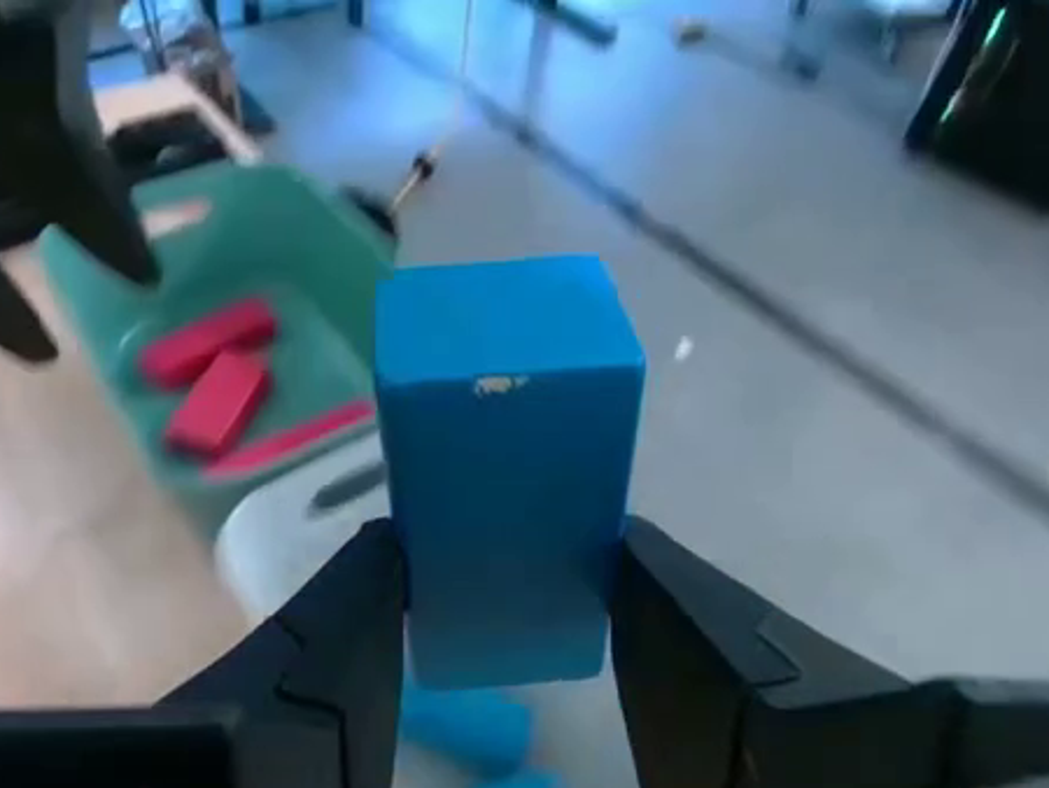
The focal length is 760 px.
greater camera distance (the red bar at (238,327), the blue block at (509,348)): The red bar.
